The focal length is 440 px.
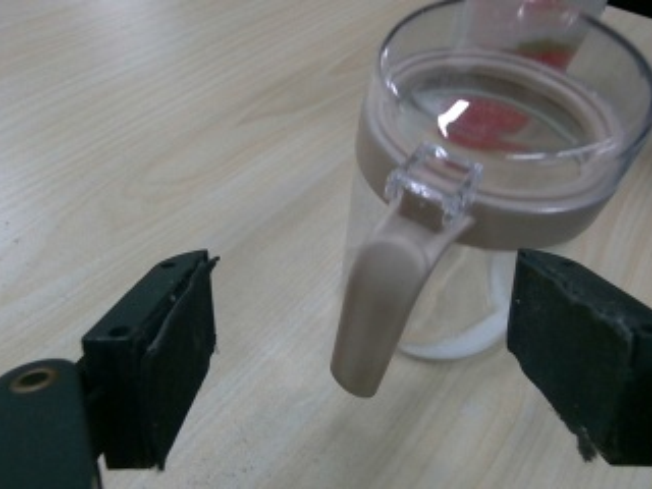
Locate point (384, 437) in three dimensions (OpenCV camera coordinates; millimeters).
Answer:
(22, 72, 165)

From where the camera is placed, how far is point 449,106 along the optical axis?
14.0 cm

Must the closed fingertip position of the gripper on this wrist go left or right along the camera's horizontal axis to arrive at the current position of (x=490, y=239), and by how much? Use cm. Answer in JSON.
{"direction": "right", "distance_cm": 3.3}

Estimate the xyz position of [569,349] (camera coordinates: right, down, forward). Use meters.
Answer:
(0.044, 0.019, 0.079)

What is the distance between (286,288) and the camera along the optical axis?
0.663 ft

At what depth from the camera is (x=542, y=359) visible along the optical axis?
0.283 ft

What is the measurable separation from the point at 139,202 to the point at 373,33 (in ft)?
0.794

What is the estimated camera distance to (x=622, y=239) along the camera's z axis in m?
0.233

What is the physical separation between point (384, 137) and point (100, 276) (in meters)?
0.147

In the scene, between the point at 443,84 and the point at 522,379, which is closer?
the point at 443,84

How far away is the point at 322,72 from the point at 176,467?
0.869 ft

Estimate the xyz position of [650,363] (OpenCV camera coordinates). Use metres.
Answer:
(0.048, 0.018, 0.065)

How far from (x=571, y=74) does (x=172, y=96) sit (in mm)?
235

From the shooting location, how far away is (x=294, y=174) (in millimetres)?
248

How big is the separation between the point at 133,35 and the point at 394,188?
1.037 ft

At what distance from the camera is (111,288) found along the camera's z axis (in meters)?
0.195

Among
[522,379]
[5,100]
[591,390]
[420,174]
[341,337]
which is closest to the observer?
[591,390]

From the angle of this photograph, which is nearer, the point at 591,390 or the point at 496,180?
the point at 591,390

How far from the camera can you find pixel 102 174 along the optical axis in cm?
23.8

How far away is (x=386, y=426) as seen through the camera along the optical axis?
0.167 metres

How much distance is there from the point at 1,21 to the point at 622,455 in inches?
17.73

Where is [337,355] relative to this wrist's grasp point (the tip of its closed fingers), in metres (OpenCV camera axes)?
(-0.007, 0.028, 0.024)

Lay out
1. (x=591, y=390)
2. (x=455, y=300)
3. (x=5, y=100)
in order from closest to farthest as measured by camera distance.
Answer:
1. (x=591, y=390)
2. (x=455, y=300)
3. (x=5, y=100)

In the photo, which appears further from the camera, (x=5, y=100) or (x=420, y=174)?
(x=5, y=100)

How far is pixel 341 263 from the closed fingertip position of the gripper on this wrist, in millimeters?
101

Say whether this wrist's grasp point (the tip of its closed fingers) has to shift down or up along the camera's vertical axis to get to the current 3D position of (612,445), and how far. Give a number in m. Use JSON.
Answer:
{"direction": "down", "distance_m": 0.026}

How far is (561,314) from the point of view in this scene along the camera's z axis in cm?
8.1
